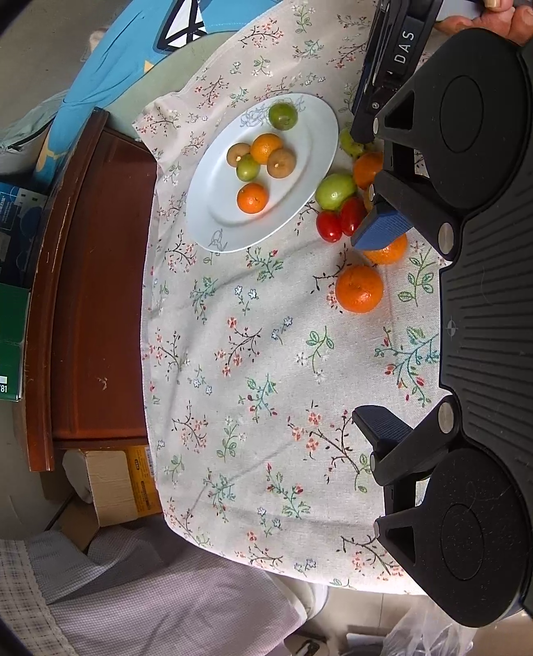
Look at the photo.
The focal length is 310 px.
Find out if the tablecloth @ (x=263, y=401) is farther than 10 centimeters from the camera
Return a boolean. True
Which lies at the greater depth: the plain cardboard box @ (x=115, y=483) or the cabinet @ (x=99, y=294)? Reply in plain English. Given the plain cardboard box @ (x=115, y=483) and the cabinet @ (x=99, y=294), the farther one from the lens is the plain cardboard box.
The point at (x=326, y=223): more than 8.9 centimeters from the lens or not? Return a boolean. True
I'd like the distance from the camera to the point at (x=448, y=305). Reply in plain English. The estimated depth of the point at (x=448, y=305) from the camera is 6.0 centimeters.
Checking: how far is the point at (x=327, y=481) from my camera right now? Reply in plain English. The distance between the lens and the point at (x=327, y=481) is 20.3 centimeters.
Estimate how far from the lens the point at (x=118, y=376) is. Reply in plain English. The distance between the lens and the point at (x=118, y=376) is 31.6 centimeters.
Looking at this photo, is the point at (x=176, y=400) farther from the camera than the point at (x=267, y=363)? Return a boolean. True
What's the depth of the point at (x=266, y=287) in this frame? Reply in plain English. From the viewpoint of this photo, the point at (x=266, y=287) is 26.2 centimeters away.
